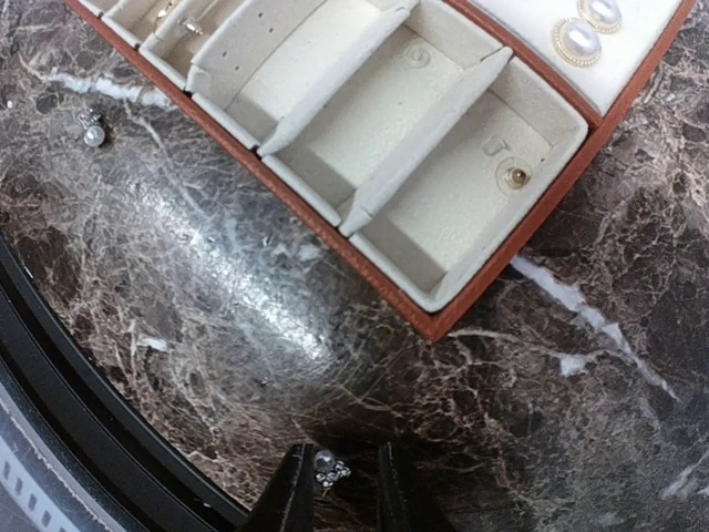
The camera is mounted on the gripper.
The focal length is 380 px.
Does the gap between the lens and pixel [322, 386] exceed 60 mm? yes
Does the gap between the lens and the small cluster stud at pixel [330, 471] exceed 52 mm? yes
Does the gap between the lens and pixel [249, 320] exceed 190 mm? no
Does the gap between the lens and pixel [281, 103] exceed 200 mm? no
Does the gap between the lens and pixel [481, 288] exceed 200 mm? no
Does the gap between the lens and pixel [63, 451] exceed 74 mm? yes
